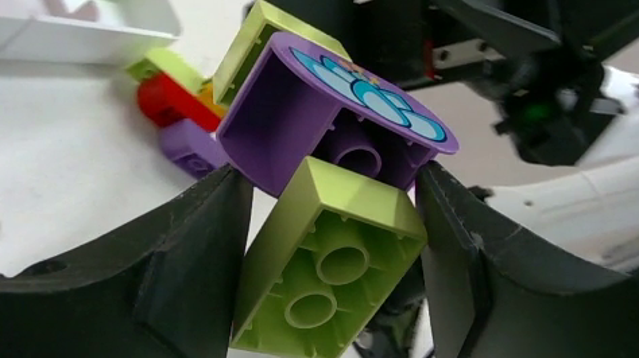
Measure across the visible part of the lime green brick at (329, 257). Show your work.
Actual size ≈ 4.9 cm
Opposite edges: (272, 353), (375, 182)
Size in the image = √((375 − 272)² + (353 − 182)²) = 200 px
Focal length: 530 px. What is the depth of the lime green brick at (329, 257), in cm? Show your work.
Distance = focal length × actual size ÷ size in the image = 530 × 4.9 ÷ 200 = 13.0 cm
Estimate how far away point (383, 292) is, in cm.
13.0
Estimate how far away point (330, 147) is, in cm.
13.8
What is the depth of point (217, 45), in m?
0.545
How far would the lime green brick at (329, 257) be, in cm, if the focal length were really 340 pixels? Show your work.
Distance = focal length × actual size ÷ size in the image = 340 × 4.9 ÷ 200 = 8.3 cm
